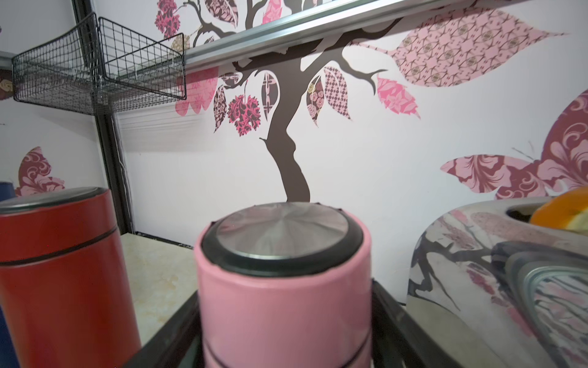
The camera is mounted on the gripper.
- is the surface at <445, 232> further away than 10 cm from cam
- yes
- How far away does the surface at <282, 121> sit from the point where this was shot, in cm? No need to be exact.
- Maybe 43 cm.
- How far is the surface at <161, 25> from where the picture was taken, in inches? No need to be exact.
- 20 in.
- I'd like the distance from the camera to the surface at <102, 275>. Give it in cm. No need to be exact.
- Close to 16 cm.
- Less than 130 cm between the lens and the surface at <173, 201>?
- yes
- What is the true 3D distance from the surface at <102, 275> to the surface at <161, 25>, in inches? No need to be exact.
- 22 in or so.
